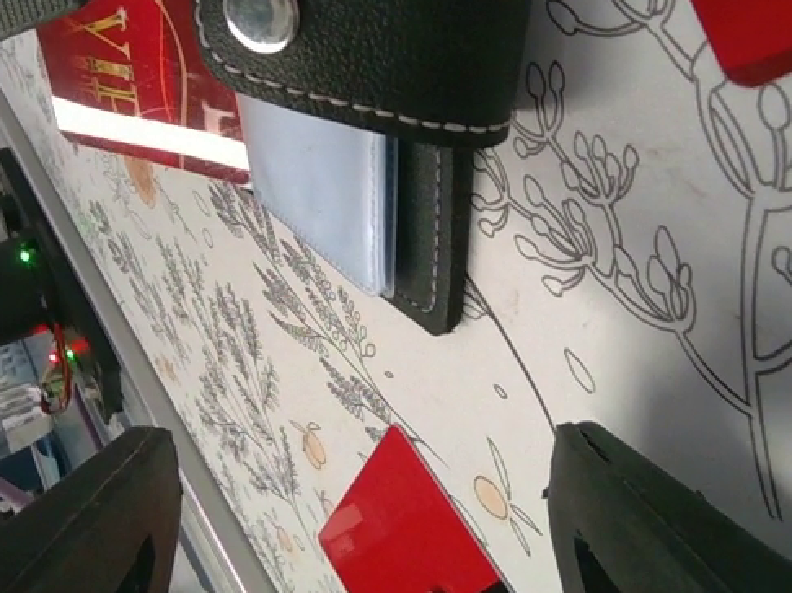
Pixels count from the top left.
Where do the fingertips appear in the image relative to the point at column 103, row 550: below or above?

above

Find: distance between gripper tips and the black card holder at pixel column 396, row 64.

54 mm

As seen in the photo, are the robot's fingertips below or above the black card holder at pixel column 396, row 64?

below

